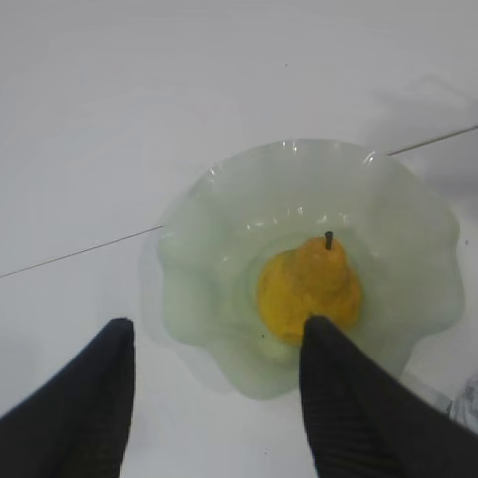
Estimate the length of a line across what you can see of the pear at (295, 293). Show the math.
Real size: about 7.3 cm
Endpoints: (257, 305), (356, 275)
Size in pixels = sqrt((356 - 257)^2 + (305 - 275)^2) = 103 px
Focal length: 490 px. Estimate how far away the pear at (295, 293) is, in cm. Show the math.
Depth = focal length * real size / size in pixels = 490 * 7.3 / 103 = 34.7 cm
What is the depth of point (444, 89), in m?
0.504
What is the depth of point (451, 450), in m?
0.067
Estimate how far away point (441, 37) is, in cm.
54.9
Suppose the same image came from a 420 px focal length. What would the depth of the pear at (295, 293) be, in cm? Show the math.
Depth = focal length * real size / size in pixels = 420 * 7.3 / 103 = 29.8 cm
